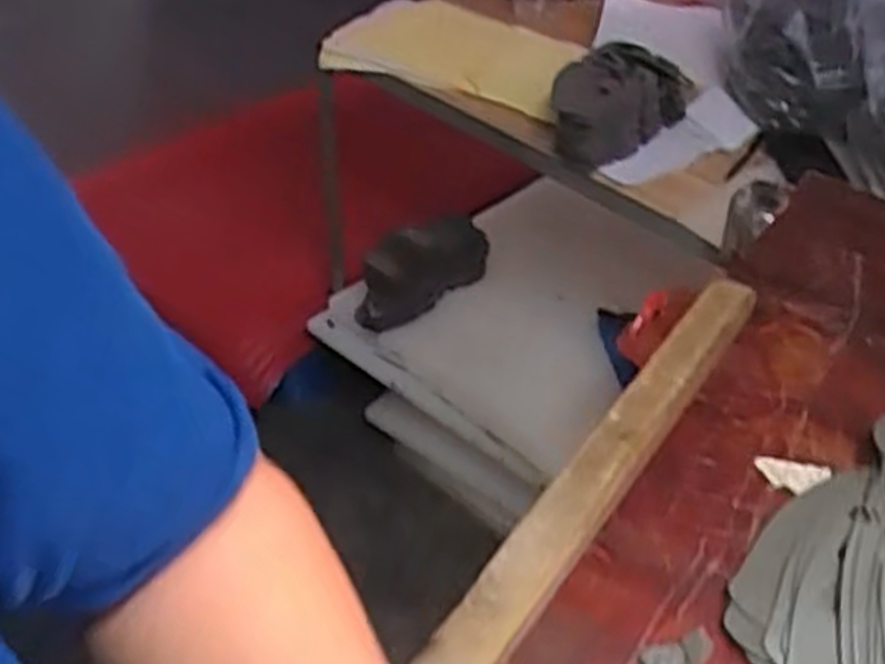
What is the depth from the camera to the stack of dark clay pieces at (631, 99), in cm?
128.3
